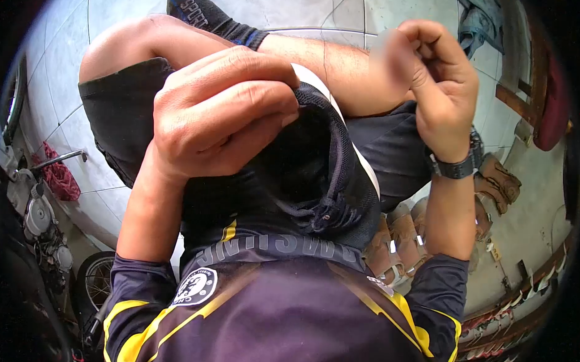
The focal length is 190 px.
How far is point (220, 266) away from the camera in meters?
0.18

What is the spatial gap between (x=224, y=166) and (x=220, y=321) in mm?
126

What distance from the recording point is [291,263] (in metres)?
0.17

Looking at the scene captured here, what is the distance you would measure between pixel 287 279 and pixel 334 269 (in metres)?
0.05

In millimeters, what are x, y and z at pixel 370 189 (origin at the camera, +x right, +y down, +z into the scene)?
(103, 11, 228)

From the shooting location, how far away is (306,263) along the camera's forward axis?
17.6 centimetres

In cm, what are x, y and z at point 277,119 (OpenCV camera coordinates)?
(-0.9, -4.2, 12.6)

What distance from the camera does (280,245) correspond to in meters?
0.22

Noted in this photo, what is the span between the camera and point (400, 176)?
0.854 feet

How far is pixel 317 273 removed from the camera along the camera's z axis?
0.17m

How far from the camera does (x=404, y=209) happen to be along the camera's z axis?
60.7 centimetres

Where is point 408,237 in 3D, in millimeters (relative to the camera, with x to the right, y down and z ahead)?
(410, 200, 551)

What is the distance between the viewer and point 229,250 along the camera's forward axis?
215mm

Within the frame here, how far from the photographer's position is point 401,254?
0.56 m
